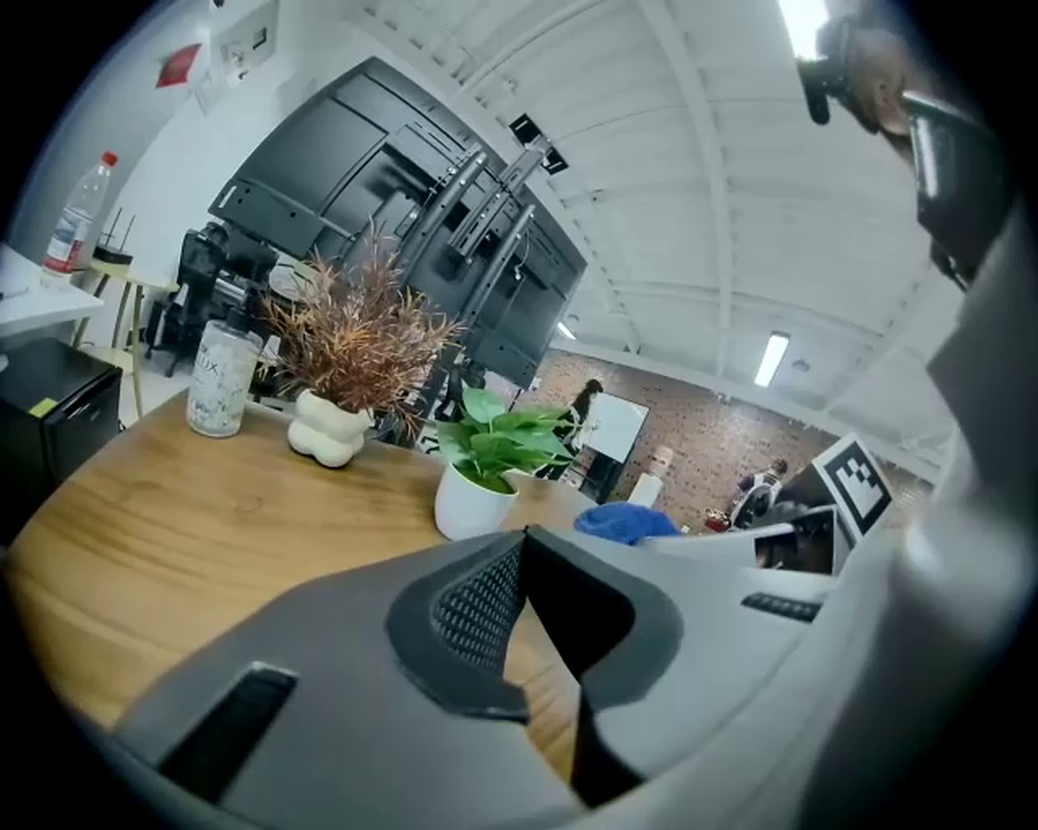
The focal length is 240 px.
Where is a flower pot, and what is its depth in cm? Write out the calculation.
Location: (471, 511)
Opposite edges: (436, 495), (500, 524)
Size in pixels = √((500 − 436)² + (524 − 495)²) = 70 px
Actual size ≈ 8.2 cm
Depth = focal length × actual size / size in pixels = 240 × 8.2 / 70 = 28.1 cm
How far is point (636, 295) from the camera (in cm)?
271.1
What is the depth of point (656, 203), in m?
1.47
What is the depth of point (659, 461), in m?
3.08
